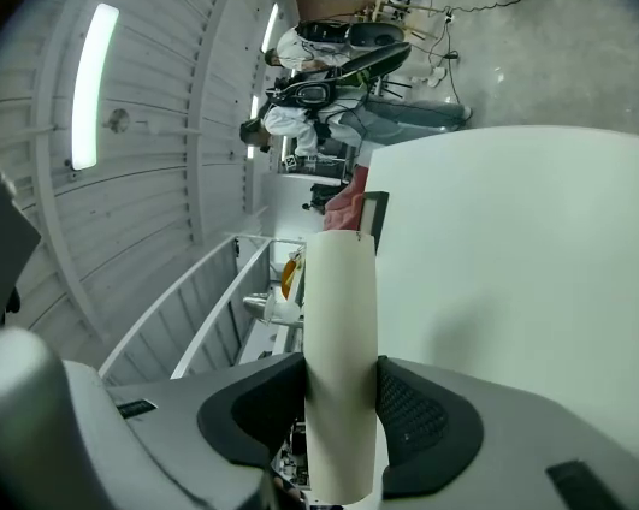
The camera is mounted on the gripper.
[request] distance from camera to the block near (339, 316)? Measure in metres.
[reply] 0.097 metres.
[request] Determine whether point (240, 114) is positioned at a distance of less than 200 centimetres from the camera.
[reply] No.
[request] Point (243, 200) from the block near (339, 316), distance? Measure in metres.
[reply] The distance is about 4.695 metres.
